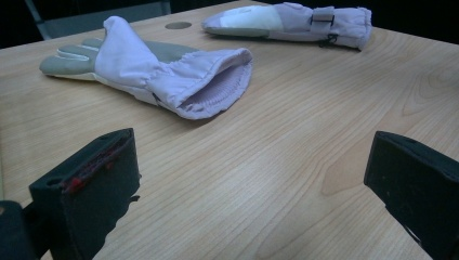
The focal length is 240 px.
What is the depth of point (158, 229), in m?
0.133
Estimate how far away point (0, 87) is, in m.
0.267
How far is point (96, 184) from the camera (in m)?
0.065
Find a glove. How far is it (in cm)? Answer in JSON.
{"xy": [287, 22], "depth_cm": 33.4}
